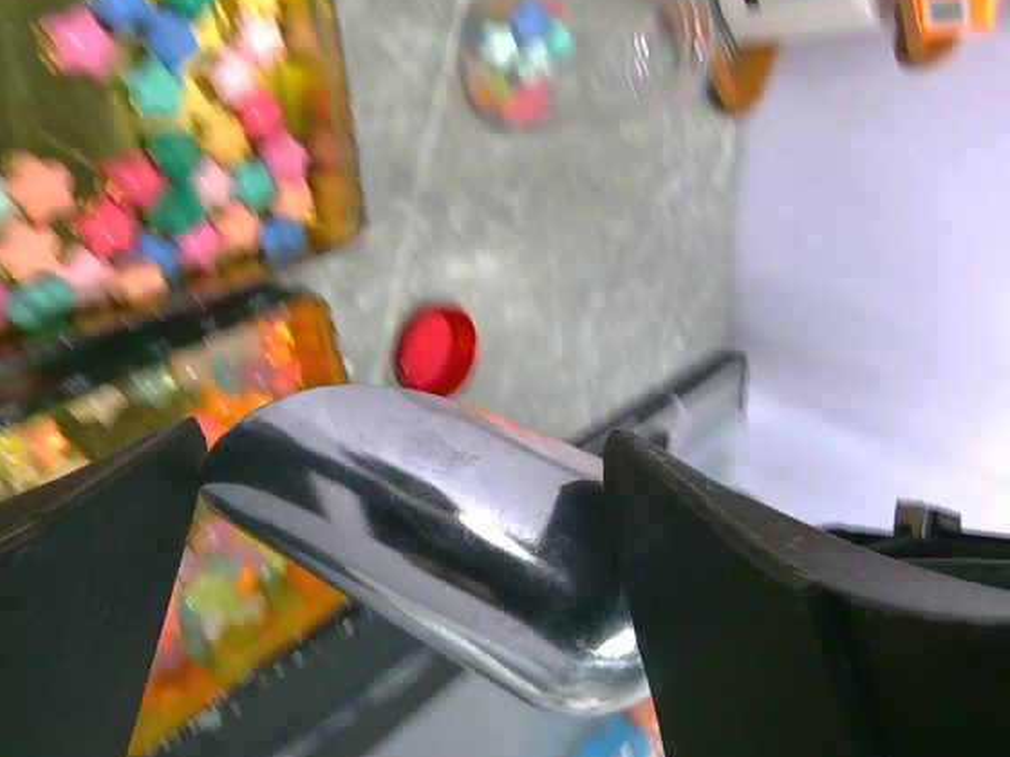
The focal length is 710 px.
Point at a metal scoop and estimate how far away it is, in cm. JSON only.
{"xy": [461, 523], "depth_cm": 13.4}
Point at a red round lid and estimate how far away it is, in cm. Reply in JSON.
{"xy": [438, 336], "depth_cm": 46.1}
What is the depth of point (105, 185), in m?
0.287
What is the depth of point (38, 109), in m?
0.271
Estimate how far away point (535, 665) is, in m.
0.129
